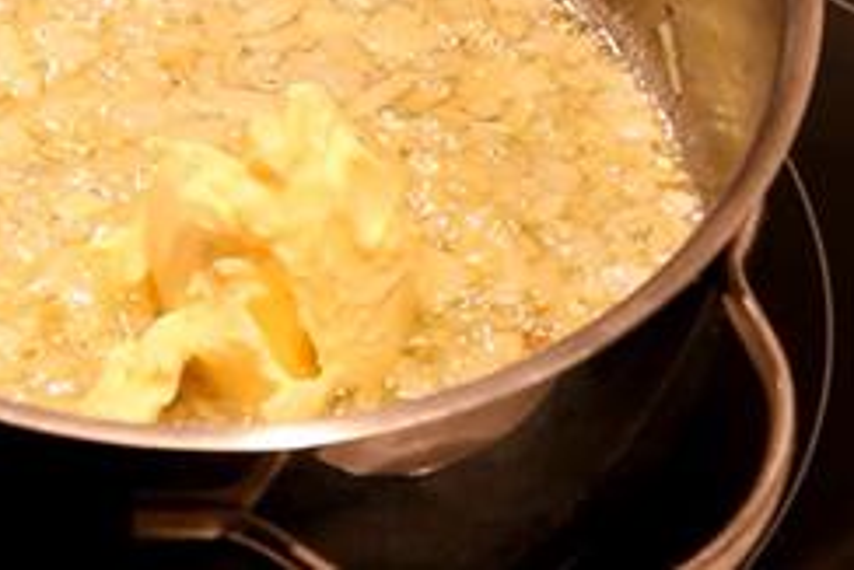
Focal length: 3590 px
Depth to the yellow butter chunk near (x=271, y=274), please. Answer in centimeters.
58.1 centimeters.
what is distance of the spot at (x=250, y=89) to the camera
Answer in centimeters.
65.9 centimeters.
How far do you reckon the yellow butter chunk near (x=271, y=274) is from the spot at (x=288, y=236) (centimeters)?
0.9 centimeters.
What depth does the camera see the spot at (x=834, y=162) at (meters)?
0.633 meters.
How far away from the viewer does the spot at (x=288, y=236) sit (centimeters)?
57.5 centimeters.
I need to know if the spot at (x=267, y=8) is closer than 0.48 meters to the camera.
No.
